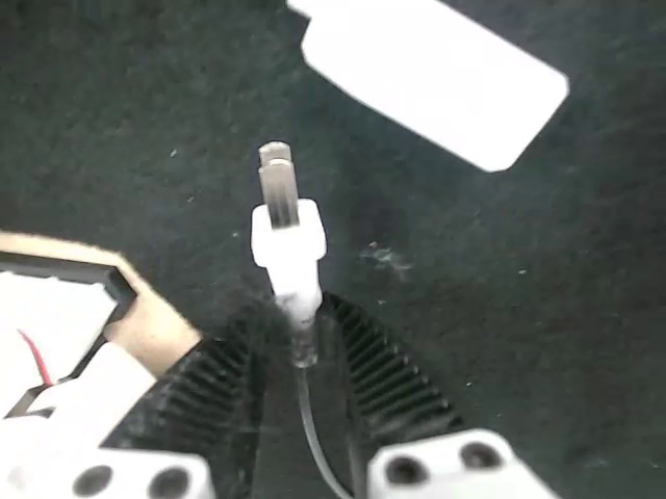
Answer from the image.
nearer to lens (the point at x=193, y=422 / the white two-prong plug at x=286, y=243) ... the point at x=193, y=422
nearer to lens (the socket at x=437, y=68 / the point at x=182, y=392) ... the point at x=182, y=392
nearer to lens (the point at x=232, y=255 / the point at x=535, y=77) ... the point at x=535, y=77
